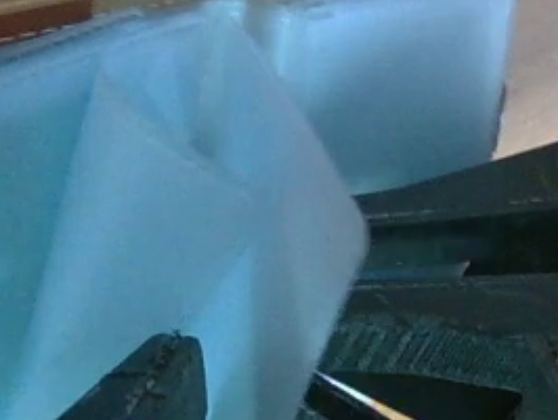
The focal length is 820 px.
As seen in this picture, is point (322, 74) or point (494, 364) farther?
point (322, 74)

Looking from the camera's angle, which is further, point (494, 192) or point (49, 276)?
point (494, 192)

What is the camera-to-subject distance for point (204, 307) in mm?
110

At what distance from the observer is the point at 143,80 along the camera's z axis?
0.108 metres

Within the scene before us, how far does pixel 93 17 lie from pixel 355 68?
0.050 metres

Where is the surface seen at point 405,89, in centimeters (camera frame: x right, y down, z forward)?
(2.4, -2.2, 15.1)

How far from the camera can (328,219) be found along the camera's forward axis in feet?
0.372

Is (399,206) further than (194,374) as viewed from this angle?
Yes

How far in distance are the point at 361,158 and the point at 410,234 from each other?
2.2 cm

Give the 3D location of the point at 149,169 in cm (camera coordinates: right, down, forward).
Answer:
(-1.6, -0.5, 10.5)

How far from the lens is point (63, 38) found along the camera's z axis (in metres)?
0.102

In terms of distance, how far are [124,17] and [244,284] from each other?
1.53 inches

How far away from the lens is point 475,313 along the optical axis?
0.116m

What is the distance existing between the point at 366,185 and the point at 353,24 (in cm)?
3.3

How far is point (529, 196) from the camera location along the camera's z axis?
0.458 ft

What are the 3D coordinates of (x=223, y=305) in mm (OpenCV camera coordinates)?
(-7, 12, 111)

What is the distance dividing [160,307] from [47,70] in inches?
1.30

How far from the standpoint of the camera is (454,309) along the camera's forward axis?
11.6 cm

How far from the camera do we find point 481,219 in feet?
0.447

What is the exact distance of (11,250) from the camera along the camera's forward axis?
3.99 inches
